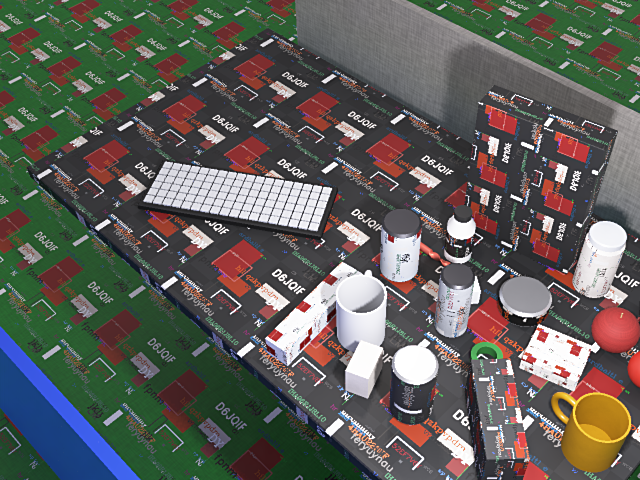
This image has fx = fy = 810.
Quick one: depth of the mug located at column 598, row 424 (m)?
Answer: Approximately 1.20m.
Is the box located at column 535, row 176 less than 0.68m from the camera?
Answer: Nope.
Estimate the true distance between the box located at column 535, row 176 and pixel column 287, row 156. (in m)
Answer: Approximately 0.53m.
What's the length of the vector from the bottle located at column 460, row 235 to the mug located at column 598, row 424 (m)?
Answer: Approximately 0.37m.
